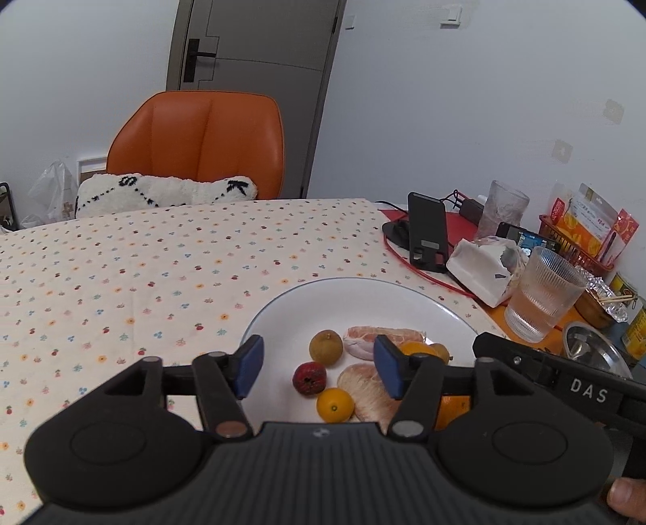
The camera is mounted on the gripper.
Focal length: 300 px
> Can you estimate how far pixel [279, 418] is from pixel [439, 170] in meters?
0.999
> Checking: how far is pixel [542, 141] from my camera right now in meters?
0.592
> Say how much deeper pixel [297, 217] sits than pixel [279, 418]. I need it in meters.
0.272
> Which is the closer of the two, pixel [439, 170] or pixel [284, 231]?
pixel [284, 231]
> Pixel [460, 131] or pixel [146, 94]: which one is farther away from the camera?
pixel [146, 94]
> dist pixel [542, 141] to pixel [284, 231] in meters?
0.735
